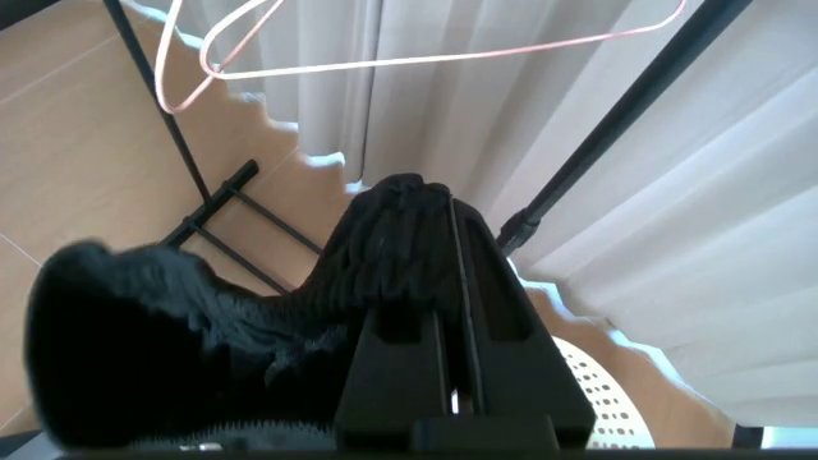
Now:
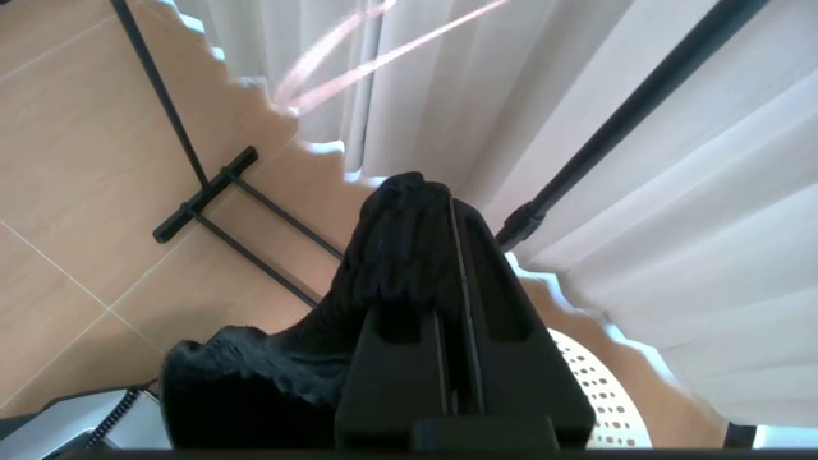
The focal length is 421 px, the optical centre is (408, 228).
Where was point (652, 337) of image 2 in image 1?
[656, 339]
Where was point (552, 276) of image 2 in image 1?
[552, 285]
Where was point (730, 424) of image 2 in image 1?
[737, 426]
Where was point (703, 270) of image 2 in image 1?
[703, 271]
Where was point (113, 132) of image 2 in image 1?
[115, 149]
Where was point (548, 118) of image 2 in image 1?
[545, 124]
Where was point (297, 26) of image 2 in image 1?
[295, 41]
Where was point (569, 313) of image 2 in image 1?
[570, 321]
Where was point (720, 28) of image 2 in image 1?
[702, 33]
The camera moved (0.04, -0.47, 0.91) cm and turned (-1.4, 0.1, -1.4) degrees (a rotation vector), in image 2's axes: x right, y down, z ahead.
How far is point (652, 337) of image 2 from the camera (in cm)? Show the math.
Same point in image 1: (656, 339)
Lens distortion: small
Without the rotation = (656, 339) rotated by (1.4, -0.1, 1.4) degrees = (651, 334)
Parallax in y = 334 − 337 = -3 px, too small to triangulate
Depth by eye ≈ 127.6 cm
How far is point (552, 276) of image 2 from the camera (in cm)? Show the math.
Same point in image 1: (552, 285)
Lens distortion: small
Without the rotation = (552, 285) rotated by (1.4, -0.1, 1.4) degrees = (549, 278)
Parallax in x = 549 − 552 = -3 px, too small to triangulate
Depth by eye ≈ 136.3 cm
